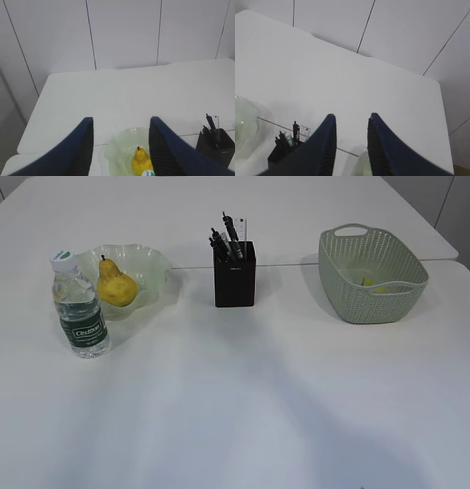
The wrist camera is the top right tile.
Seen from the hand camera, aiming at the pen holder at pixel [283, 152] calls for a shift down.
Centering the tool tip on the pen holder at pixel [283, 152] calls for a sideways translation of 6.7 inches left.
